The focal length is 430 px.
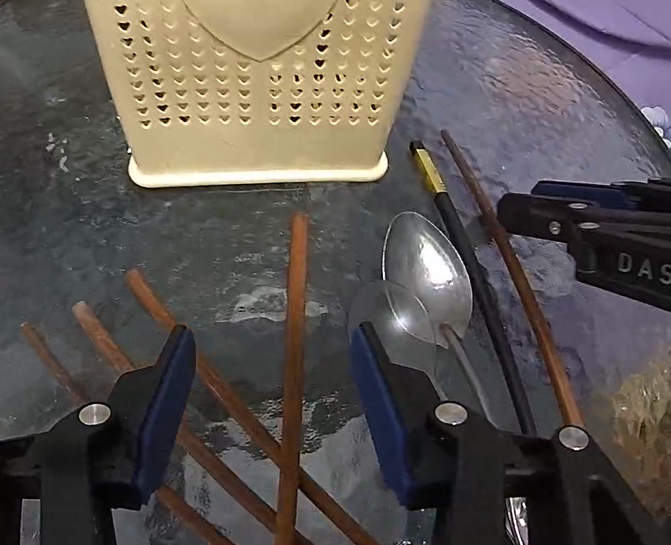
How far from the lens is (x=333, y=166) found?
207 mm

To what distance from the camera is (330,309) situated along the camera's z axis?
0.18m

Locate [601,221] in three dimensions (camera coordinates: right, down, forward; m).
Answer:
(0.090, -0.014, 0.123)

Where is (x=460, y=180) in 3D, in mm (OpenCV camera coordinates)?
(72, -50, 231)

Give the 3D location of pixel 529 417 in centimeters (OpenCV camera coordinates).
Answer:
(7.9, 5.9, 15.3)

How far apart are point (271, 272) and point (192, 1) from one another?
4.47 inches

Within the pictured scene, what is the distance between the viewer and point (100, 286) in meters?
0.16

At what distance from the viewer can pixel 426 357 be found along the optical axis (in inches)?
6.68

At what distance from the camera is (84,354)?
0.15 metres

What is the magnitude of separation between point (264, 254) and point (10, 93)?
0.24 metres

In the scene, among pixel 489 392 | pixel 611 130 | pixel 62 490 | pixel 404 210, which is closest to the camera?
pixel 62 490

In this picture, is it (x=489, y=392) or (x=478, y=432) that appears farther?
(x=489, y=392)

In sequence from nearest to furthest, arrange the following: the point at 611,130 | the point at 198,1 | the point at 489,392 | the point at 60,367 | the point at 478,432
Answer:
1. the point at 478,432
2. the point at 198,1
3. the point at 60,367
4. the point at 489,392
5. the point at 611,130

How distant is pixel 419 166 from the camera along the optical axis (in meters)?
0.23

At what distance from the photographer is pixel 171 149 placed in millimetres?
180

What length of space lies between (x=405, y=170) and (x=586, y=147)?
0.548 feet

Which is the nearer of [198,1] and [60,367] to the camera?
[198,1]

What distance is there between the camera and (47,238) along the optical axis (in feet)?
0.56

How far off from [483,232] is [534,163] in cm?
8.3

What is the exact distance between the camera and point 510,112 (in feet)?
0.92

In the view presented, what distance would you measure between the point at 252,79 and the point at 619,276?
14.9cm

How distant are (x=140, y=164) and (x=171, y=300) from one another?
7.1cm

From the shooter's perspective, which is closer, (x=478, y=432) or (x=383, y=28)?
(x=478, y=432)
